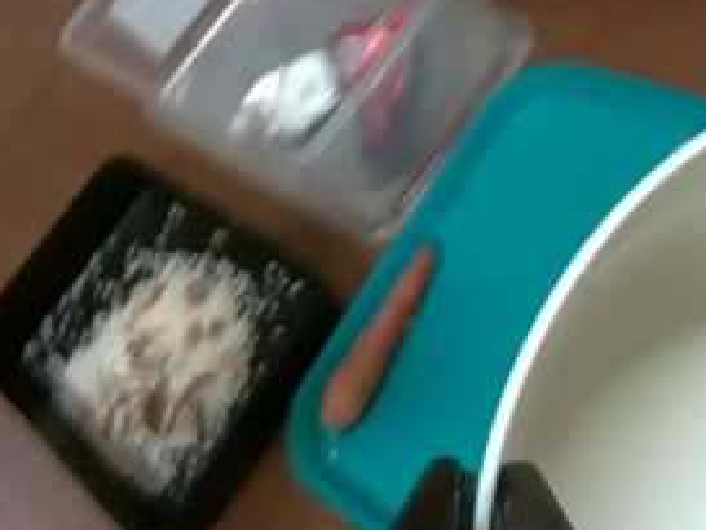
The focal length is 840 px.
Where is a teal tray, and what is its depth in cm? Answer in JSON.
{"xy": [580, 125], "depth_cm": 53.5}
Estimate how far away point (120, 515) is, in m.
0.51
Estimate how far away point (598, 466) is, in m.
0.11
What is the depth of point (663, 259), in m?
0.11
